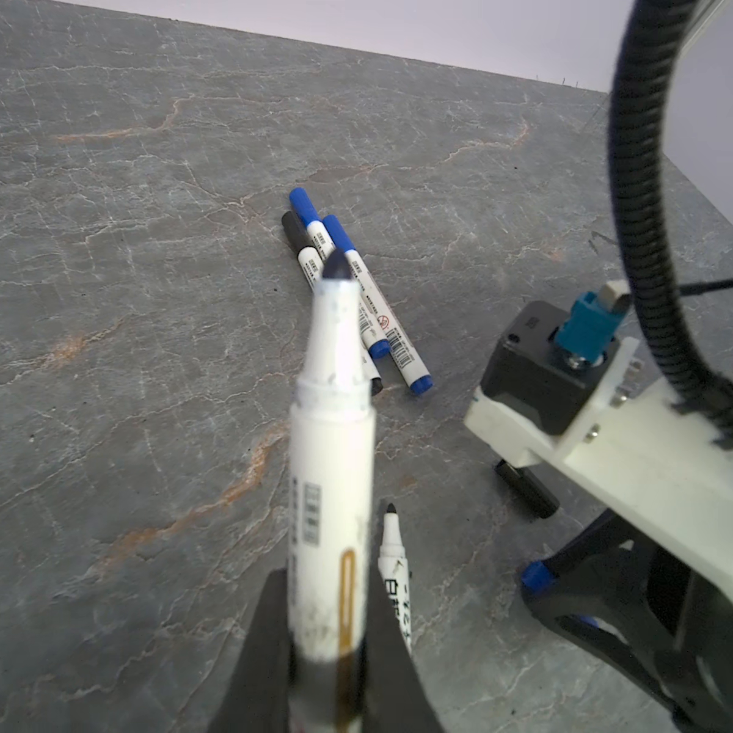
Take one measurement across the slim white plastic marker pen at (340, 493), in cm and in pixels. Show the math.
Real span ≈ 1.3 cm
Edge pixels: (290, 492), (371, 494)
Apparent span = √((371 - 290)² + (494 - 492)²) = 81 px
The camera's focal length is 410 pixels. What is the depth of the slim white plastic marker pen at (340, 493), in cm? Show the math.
Distance from the camera = focal length × real span / apparent span = 410 × 1.3 / 81 = 6.6 cm
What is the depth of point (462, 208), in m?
0.364
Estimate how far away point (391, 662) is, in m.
0.062
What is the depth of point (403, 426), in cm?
23.8
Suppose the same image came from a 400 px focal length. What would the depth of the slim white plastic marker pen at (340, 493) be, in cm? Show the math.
Distance from the camera = focal length × real span / apparent span = 400 × 1.3 / 81 = 6.4 cm
